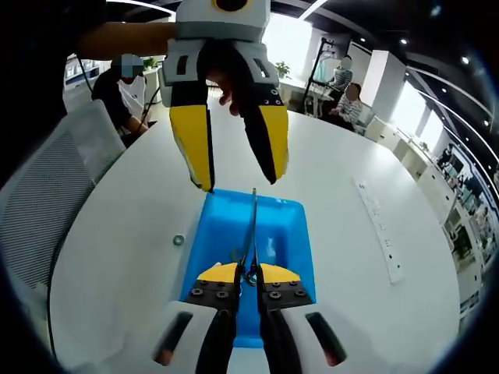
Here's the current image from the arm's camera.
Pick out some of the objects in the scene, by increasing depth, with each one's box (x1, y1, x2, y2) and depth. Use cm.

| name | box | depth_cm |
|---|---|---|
| metal hex nut | [173, 235, 185, 246] | 19.5 |
| blue plastic tray | [181, 190, 316, 348] | 22.5 |
| gray mesh chair | [354, 103, 375, 136] | 169.9 |
| white cabinet | [143, 68, 161, 105] | 218.2 |
| green potted plant | [274, 62, 290, 79] | 234.2 |

